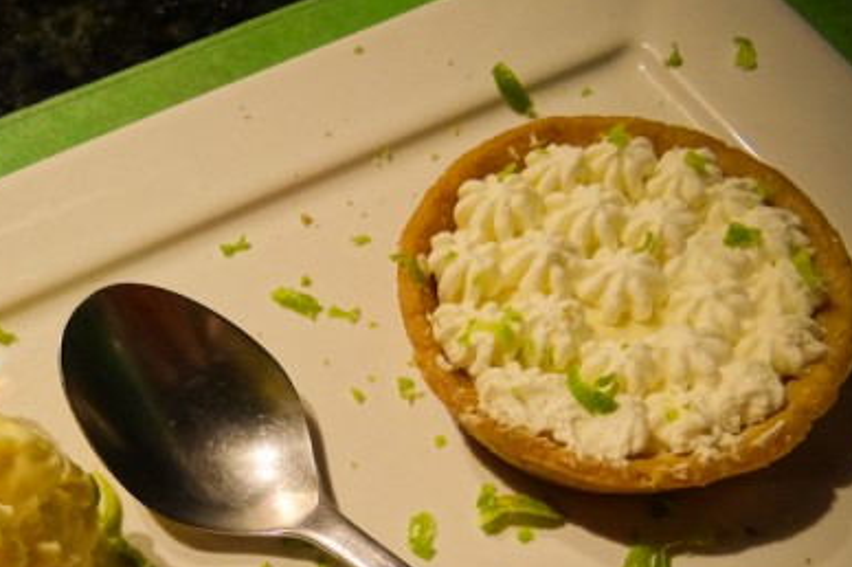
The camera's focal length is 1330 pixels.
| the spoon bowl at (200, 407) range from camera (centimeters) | 22 |
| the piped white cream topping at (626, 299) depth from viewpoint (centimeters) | 21 |
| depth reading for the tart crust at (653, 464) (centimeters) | 20 |
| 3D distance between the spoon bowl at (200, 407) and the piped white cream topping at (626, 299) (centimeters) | 7 |
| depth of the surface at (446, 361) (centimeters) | 21 |
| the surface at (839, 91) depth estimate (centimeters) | 23 |
